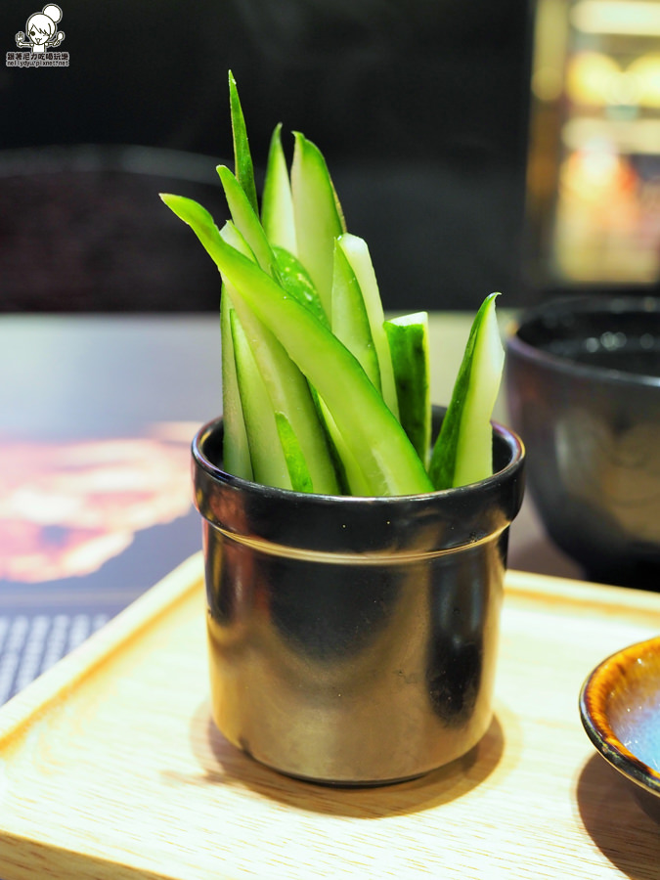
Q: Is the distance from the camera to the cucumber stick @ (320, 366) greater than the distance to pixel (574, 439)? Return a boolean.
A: False
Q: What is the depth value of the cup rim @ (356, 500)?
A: Around 31.3 centimeters.
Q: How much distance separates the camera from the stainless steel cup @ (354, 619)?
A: Around 32.5 centimeters.
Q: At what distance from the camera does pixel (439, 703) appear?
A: Around 33.7 centimeters.
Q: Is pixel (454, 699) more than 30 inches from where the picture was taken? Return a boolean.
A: False
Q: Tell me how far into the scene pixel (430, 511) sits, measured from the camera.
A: Around 31.7 centimeters.
